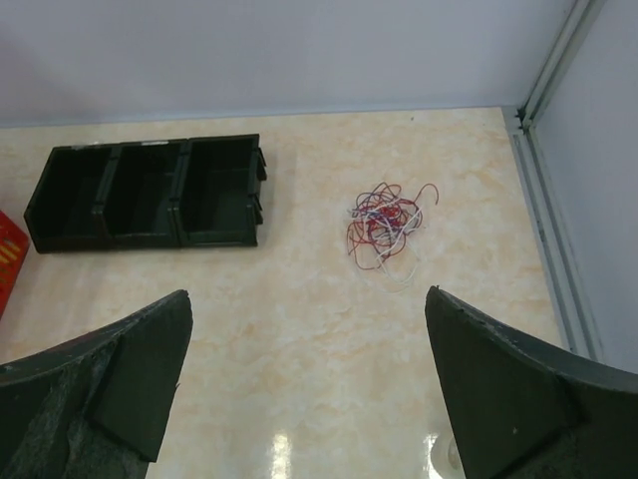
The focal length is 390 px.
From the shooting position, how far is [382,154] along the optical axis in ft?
2.286

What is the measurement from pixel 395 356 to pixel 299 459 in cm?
17.8

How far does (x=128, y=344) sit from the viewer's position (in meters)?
0.096

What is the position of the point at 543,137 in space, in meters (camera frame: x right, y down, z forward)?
(0.406, -0.190, 0.698)

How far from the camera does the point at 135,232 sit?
0.654 meters

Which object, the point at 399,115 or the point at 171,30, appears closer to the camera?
the point at 171,30

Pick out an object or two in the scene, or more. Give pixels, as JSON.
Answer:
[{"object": "cables", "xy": [384, 228]}]

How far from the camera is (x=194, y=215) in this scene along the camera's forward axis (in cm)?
63.5

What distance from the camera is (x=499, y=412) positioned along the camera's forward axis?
9.1cm

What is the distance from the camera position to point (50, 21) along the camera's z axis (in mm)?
630

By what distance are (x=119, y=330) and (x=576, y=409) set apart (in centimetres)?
9.9

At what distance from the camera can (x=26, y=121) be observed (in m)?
0.825

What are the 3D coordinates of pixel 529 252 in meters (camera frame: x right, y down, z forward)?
(0.318, 0.015, 0.585)

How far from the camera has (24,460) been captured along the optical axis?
0.209 ft

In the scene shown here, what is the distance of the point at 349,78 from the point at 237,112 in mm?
236

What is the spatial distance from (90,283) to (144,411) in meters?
0.607

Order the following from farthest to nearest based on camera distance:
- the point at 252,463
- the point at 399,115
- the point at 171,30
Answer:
the point at 399,115
the point at 171,30
the point at 252,463

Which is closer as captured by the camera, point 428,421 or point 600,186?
point 428,421
